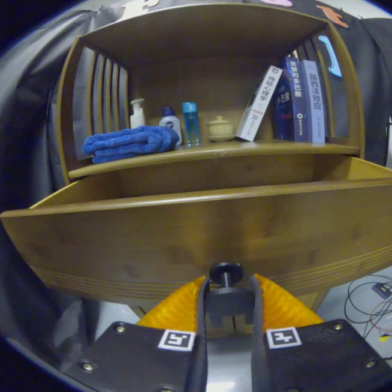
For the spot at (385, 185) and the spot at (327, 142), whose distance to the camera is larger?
spot at (327, 142)

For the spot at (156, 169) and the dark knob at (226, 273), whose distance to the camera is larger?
spot at (156, 169)

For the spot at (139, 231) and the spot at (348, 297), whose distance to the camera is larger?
spot at (348, 297)

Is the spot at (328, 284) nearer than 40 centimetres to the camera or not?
Yes.

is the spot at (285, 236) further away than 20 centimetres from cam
No.

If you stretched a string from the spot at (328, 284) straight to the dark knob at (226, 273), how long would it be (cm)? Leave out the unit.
11.8

